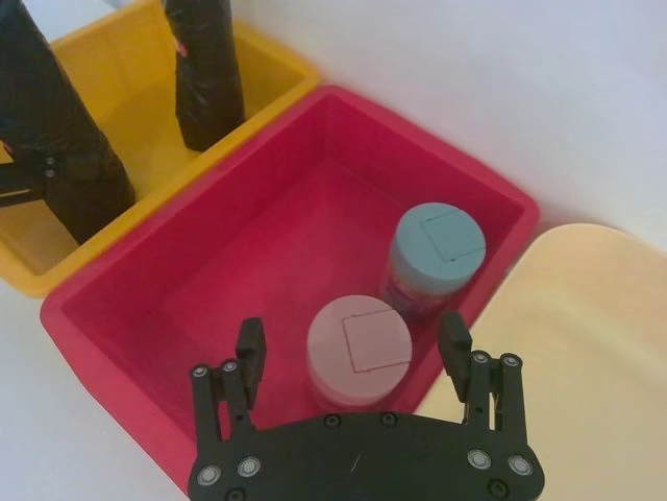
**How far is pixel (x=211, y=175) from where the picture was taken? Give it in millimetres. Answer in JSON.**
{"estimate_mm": 253}

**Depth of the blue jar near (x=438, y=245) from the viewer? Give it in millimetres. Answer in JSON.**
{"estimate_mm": 220}

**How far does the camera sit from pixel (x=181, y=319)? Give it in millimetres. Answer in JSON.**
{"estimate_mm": 275}

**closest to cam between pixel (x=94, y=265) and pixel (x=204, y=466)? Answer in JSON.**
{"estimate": "pixel (x=204, y=466)"}

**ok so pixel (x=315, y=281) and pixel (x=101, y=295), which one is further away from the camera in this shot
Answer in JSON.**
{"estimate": "pixel (x=315, y=281)"}

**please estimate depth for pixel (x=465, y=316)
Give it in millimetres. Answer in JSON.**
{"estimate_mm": 215}

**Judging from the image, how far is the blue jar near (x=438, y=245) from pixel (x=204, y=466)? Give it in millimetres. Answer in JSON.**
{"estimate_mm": 157}

